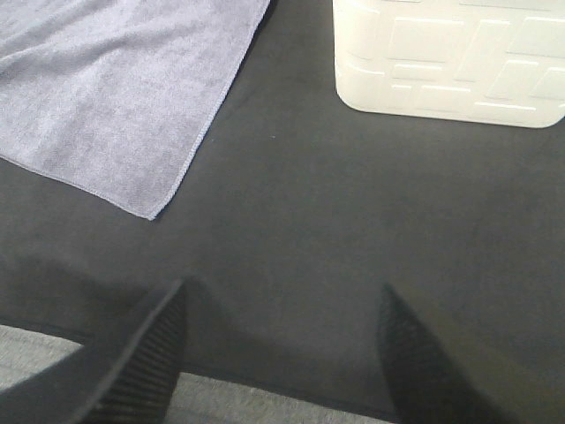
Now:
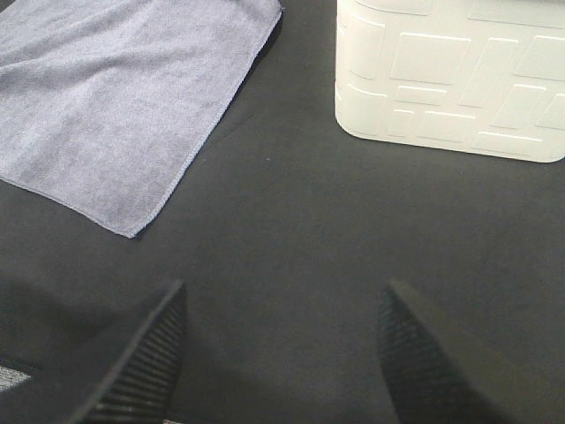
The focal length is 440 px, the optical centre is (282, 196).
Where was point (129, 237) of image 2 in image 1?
[149, 219]
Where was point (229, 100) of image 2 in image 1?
[233, 77]
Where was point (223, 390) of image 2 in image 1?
[244, 352]
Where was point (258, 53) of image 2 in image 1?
[257, 25]
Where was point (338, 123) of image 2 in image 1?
[339, 96]
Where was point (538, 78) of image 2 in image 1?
[529, 54]
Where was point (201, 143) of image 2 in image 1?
[208, 123]
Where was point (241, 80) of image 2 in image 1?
[242, 55]
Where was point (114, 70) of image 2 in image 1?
[118, 51]
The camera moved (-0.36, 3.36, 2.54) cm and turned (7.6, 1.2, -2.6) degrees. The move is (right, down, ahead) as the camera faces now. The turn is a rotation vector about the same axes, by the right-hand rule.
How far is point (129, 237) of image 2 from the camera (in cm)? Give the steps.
Same point in image 1: (149, 219)
Lens distortion: small
Corrected for the turn = (149, 219) rotated by (-7.6, -1.2, 2.6) degrees = (135, 272)
Shift in y = 272 - 237 = 35 px
Pixels from centre = 272 - 196 = 76 px
Depth = (focal length * move down - pixels from centre * move ahead) / shift = (440 * 3.36 - 76 * 2.54) / 35 = (1478.4 - 193.04) / 35 = 1285.36 / 35 = 36.7 cm
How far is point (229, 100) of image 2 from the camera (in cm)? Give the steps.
Same point in image 1: (233, 77)
Lens distortion: small
Corrected for the turn = (233, 77) rotated by (-7.6, -1.2, 2.6) degrees = (229, 135)
Shift in y = 135 - 100 = 35 px
Pixels from centre = 135 - 196 = -61 px
Depth = (focal length * move down - pixels from centre * move ahead) / shift = (440 * 3.36 - (-61) * 2.54) / 35 = (1478.4 - (-154.94)) / 35 = 1633.34 / 35 = 46.7 cm
